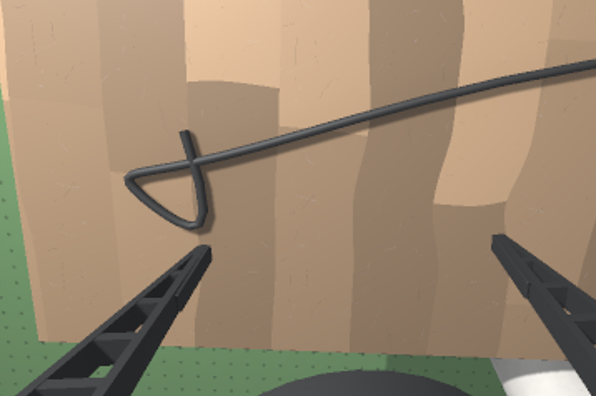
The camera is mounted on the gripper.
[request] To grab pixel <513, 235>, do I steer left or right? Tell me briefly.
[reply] Pretty sure it's right.
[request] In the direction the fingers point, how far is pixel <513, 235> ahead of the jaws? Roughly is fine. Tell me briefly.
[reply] 121 millimetres in the pointing direction.
